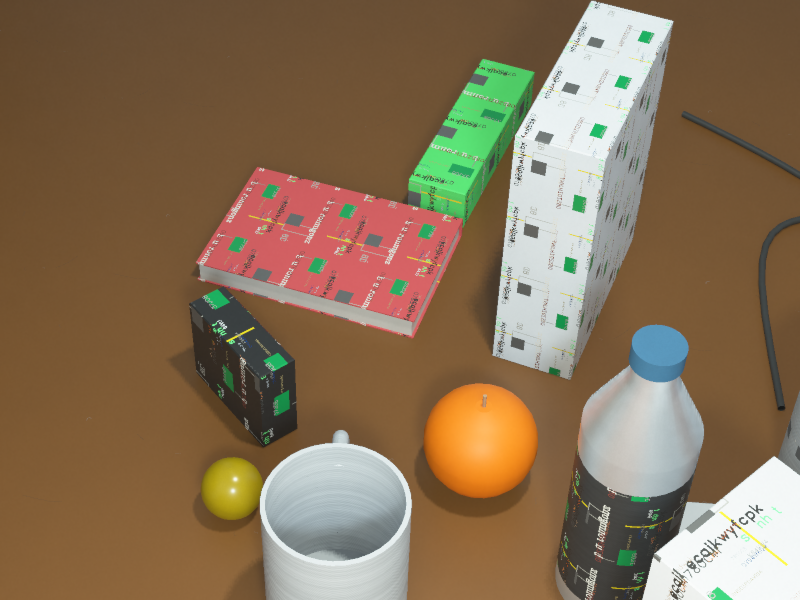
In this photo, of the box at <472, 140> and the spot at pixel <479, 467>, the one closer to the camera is the spot at pixel <479, 467>.
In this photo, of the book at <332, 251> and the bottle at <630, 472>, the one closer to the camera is the bottle.
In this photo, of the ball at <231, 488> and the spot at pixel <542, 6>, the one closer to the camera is the ball at <231, 488>.
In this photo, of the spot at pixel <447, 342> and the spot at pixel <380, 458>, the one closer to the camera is the spot at pixel <380, 458>.
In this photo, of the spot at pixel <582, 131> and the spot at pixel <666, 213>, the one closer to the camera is the spot at pixel <582, 131>.
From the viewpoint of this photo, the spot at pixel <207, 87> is 129.8 centimetres away.
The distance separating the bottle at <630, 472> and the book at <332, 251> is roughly 37.7 centimetres.
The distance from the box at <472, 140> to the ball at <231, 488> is 38.5 centimetres.
